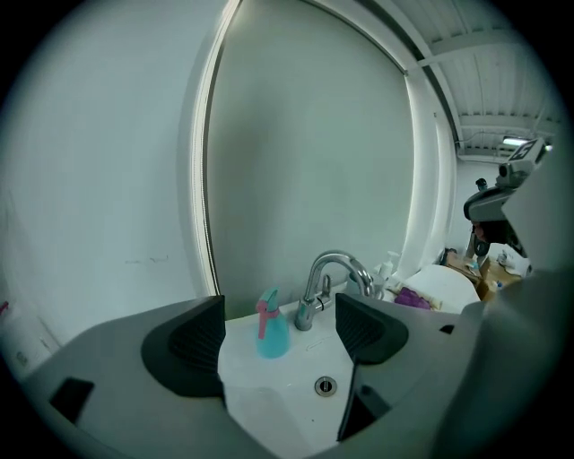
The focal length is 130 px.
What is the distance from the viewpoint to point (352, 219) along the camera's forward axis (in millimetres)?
615

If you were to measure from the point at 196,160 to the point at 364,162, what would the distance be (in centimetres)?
69.8

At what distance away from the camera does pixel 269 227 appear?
46.0 centimetres

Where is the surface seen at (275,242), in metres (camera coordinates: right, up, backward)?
(-0.039, -0.048, -0.483)

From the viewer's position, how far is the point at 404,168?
767mm

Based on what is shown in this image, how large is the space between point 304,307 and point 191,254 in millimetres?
317

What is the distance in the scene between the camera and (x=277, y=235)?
0.479 m

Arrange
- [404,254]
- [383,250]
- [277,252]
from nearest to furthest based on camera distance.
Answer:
[277,252] → [383,250] → [404,254]

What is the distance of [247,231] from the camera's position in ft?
1.427

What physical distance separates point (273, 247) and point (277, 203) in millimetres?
158

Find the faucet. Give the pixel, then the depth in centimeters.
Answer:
[313, 280], 28.7 centimeters

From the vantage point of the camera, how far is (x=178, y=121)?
7.63 inches

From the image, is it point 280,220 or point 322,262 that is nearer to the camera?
point 322,262

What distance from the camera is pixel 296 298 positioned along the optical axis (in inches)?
23.20

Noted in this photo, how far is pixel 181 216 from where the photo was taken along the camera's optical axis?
0.272 metres

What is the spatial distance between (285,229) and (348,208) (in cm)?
32.1

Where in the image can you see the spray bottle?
(272, 330)

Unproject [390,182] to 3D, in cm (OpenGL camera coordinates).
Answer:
(66.1, 29.9, -71.1)

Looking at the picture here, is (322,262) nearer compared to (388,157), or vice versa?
(322,262)
